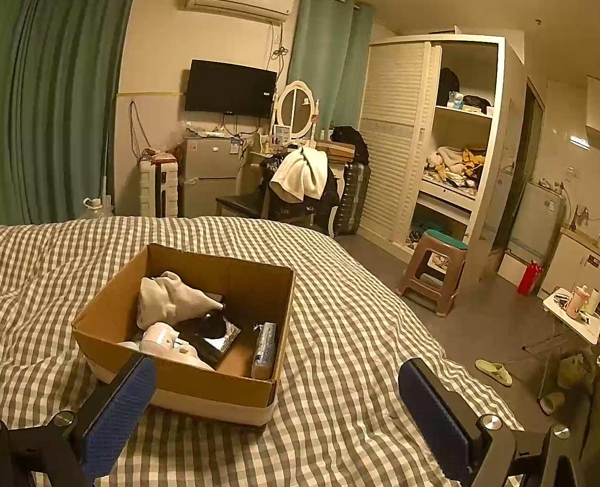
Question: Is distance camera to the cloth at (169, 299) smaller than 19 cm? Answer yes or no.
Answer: No.

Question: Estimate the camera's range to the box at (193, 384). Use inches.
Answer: Maybe 9.1 in.

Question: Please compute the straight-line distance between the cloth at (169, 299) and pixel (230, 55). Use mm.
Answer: Roughly 2395 mm in a straight line.

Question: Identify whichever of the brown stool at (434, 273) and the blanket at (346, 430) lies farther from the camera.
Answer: The brown stool, it's more distant.

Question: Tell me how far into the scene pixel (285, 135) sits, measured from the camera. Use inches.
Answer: About 95.3 in from the camera.

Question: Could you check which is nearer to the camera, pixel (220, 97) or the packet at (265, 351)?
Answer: The packet at (265, 351) is the nearer one.

